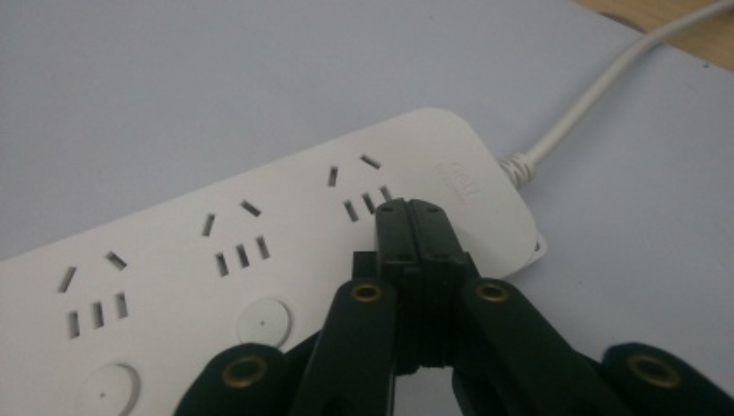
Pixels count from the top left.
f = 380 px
What's the front-to-back distance from the spot at column 470, row 305 to the spot at column 321, row 70, relative to the camera? Use inches. Roughly is fine. 5 inches, approximately.
What's the depth of the spot at column 333, row 35 in this frame? Use inches. Roughly is fine. Estimated at 8 inches.
Which one is closer to the lens, the spot at column 610, row 68 or the spot at column 665, row 290, in this image? The spot at column 665, row 290 is closest.
Tell me how far into the scene the spot at column 288, row 234 sits, measured from the camera. Use inches. Roughly is fine. Close to 5 inches.
